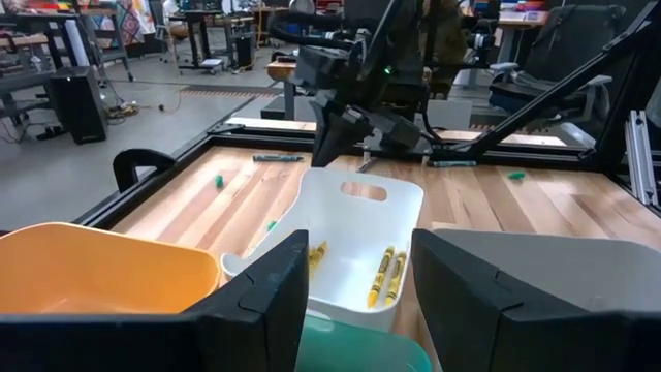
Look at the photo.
Is the Euclidean distance from the gripper fingertips to the white bin near column 356, row 233 greater than 30 inches?
Options: Yes | No
No
What 3D move in camera directions (left/right, up/down, forward/back) takes the orange bin near column 94, row 271 to the position of the white bin near column 356, row 233?
Options: 10 inches to the right / 1 inch down / 4 inches forward | 10 inches to the right / 1 inch up / 4 inches forward | 10 inches to the left / 1 inch up / 4 inches forward | 10 inches to the left / 1 inch down / 4 inches forward
10 inches to the right / 1 inch up / 4 inches forward
